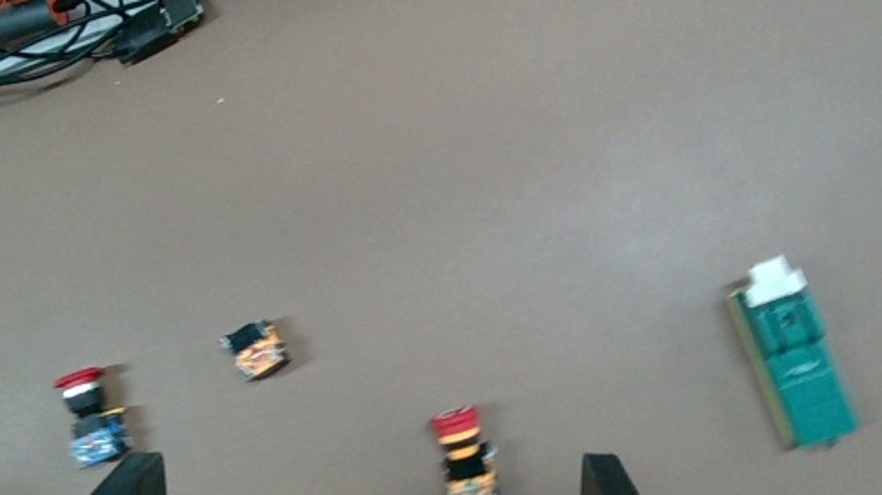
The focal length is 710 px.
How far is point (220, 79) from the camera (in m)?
0.640
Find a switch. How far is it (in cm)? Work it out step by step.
Position in the image: (791, 357)
Edge pixels: (755, 264), (827, 445)
Span in the image = √((827 - 755)² + (445 - 264)²) = 195 px
Real span ≈ 13.8 cm
Depth = focal length × real span / span in the image = 710 × 13.8 / 195 = 50.2 cm
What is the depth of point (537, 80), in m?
0.598
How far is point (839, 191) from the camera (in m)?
0.551
